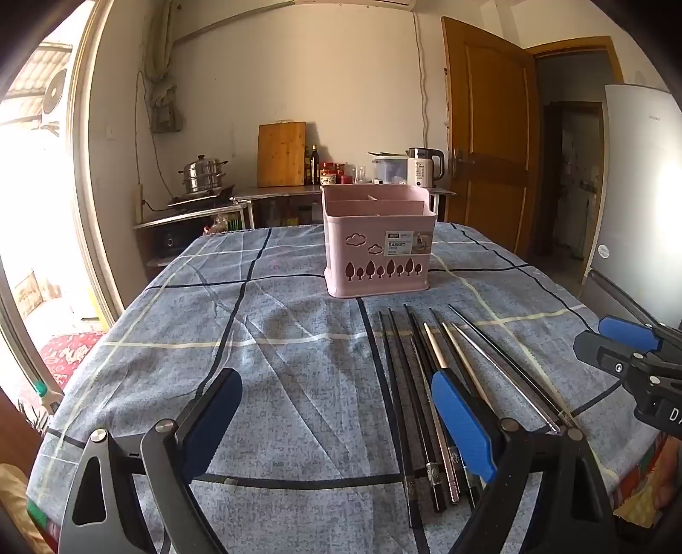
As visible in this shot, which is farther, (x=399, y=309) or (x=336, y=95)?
(x=336, y=95)

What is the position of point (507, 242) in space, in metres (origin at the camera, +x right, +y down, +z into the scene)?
(1.222, -0.402, 1.573)

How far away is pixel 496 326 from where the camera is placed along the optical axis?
0.916ft

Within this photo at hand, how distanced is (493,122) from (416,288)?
5.176ft

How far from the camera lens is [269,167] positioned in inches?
58.71

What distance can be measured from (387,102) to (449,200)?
31.58 inches

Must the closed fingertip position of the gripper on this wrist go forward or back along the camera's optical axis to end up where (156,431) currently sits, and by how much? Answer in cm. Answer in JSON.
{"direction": "back", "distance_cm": 7.0}

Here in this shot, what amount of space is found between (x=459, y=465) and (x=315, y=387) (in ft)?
0.447

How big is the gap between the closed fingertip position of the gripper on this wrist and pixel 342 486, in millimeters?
89

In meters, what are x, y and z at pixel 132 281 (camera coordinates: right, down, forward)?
(-1.191, -0.102, 1.174)

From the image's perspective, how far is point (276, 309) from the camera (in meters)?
0.323

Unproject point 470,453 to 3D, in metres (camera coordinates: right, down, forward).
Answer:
(0.044, 0.051, 0.068)

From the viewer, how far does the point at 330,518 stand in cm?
11.9

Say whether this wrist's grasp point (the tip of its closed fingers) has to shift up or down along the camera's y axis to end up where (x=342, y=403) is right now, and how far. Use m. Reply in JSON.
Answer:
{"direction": "down", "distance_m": 0.051}

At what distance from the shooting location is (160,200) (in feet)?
4.507

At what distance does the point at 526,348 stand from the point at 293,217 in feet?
5.136

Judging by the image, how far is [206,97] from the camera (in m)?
1.216

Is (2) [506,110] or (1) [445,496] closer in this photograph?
(1) [445,496]

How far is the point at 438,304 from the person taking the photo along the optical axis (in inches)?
12.97

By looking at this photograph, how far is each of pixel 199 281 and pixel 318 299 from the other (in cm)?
21.9

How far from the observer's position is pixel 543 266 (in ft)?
7.244

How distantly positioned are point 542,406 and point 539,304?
209 millimetres

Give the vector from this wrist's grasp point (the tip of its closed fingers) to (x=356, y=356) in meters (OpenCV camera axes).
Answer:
(0.018, 0.022, 0.121)

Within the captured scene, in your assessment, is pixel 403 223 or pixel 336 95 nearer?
pixel 403 223

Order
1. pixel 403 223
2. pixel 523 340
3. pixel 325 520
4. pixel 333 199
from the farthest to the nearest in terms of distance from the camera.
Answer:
pixel 333 199 → pixel 403 223 → pixel 523 340 → pixel 325 520

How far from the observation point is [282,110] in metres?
1.358

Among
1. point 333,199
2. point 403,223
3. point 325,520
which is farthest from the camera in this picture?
point 333,199
